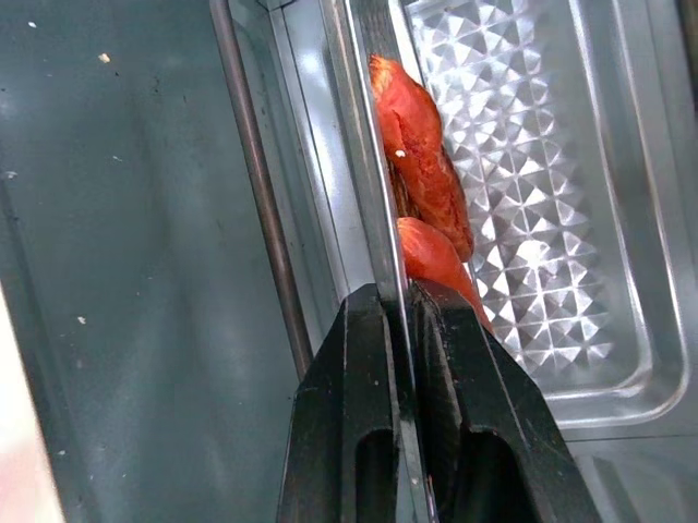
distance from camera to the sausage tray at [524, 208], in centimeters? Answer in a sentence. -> Along the camera's viewing axis, the sausage tray at [524, 208] is 19.7 cm out.
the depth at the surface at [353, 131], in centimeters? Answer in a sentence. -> Looking through the camera, the surface at [353, 131] is about 8.2 cm away.
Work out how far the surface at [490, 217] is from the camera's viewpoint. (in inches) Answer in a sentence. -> In this image, the depth of the surface at [490, 217] is roughly 7.9 in.
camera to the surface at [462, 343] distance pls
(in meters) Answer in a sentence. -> The surface at [462, 343] sits 0.067 m from the camera.
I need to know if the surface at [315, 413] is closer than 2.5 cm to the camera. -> No
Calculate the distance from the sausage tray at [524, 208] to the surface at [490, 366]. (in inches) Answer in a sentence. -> Taking depth into account, the sausage tray at [524, 208] and the surface at [490, 366] are 6.0 in apart.
